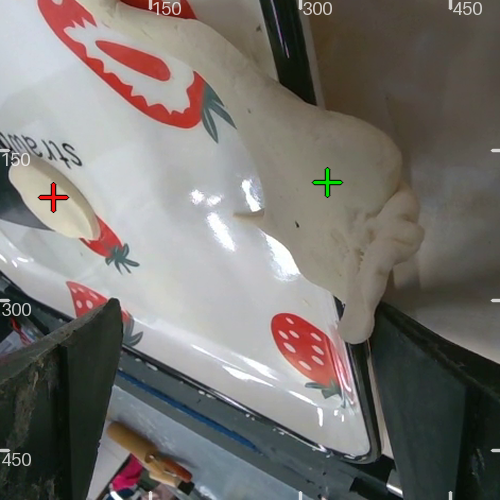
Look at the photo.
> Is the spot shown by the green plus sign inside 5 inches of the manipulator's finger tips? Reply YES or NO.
YES.
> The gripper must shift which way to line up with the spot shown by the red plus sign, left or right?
Left.
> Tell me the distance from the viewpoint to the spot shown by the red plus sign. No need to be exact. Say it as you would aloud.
Nine inches.
